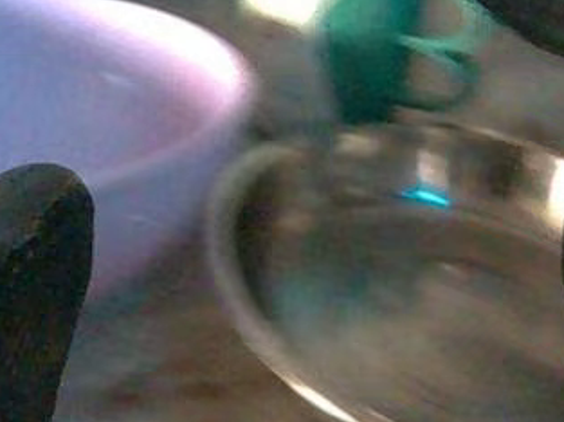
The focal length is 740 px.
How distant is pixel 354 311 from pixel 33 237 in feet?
0.479

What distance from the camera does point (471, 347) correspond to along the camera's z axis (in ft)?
0.698

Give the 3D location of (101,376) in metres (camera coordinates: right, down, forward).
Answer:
(-0.047, 0.043, 0.195)

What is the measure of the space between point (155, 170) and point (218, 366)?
6.3cm

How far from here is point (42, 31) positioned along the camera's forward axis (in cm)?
25.1

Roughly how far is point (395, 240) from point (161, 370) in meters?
0.089

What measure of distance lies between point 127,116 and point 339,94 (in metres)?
0.088

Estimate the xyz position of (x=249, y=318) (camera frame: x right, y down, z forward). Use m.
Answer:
(-0.008, 0.026, 0.179)

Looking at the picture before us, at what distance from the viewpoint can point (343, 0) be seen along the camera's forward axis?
263 mm

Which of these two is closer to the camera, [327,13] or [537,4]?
[537,4]

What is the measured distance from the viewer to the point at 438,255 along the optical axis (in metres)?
0.241

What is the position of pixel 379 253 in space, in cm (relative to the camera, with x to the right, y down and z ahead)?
(3.1, 1.3, 23.7)

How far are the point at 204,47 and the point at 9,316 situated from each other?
0.176 meters

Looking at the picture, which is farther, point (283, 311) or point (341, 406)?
point (283, 311)

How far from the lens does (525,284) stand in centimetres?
23.6

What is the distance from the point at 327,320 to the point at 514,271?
72 mm

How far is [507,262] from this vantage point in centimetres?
24.2

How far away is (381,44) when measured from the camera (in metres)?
0.270

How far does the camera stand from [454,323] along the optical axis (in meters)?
0.220

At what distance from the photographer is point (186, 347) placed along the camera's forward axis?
8.11 inches

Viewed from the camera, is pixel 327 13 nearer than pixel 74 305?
No

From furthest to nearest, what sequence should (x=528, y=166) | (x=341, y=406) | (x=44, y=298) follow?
(x=528, y=166) → (x=341, y=406) → (x=44, y=298)

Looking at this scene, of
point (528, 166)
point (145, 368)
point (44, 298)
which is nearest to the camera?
point (44, 298)
